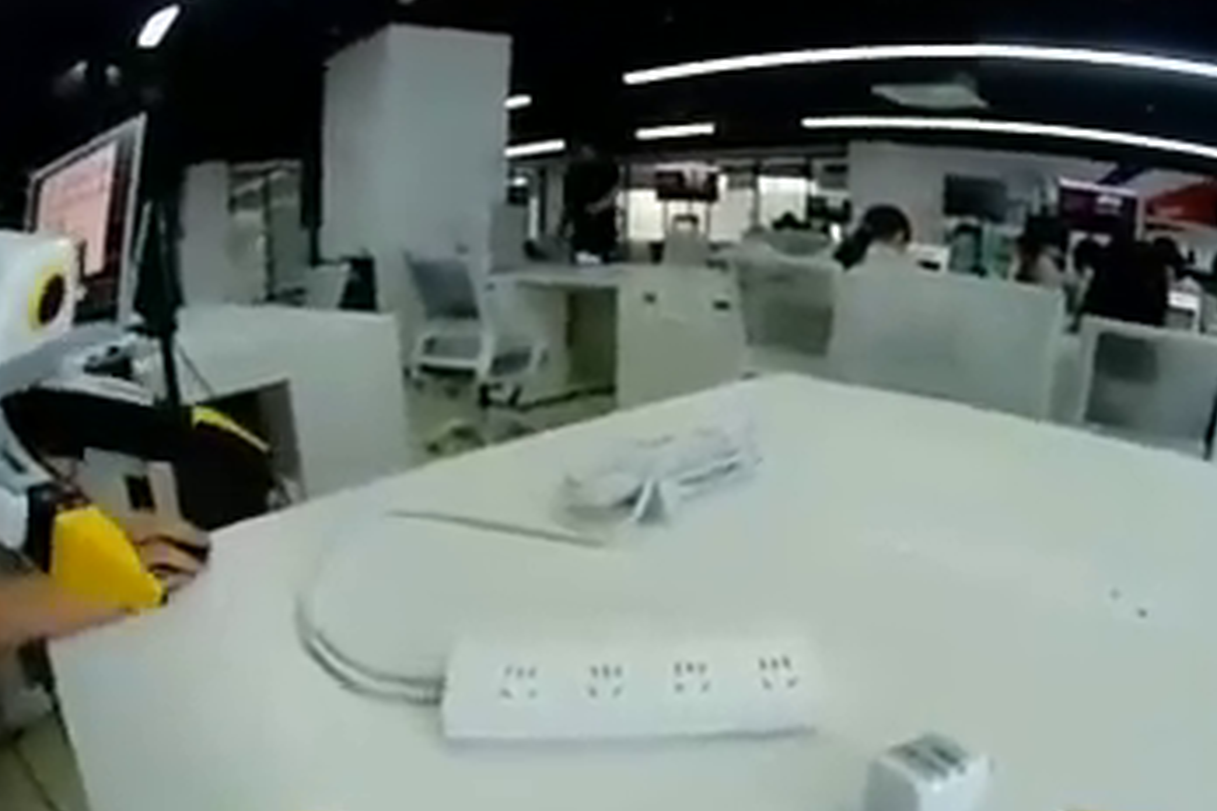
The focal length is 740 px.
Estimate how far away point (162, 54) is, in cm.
324.8
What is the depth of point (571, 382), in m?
3.58
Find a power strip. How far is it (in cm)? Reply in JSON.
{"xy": [627, 690], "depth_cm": 36.9}
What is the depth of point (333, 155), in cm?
406.7
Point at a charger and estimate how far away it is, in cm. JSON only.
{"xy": [928, 784], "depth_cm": 28.2}
